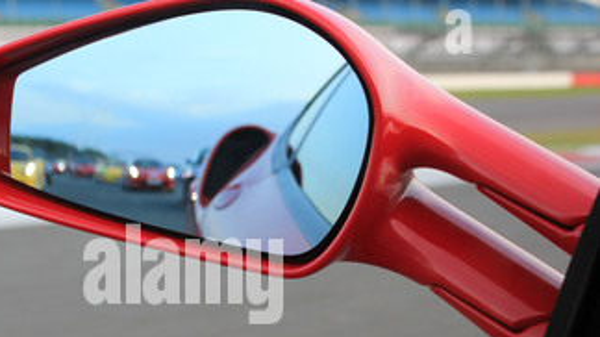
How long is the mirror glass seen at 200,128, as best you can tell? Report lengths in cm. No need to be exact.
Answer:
17 cm
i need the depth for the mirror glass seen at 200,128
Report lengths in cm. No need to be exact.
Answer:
80 cm
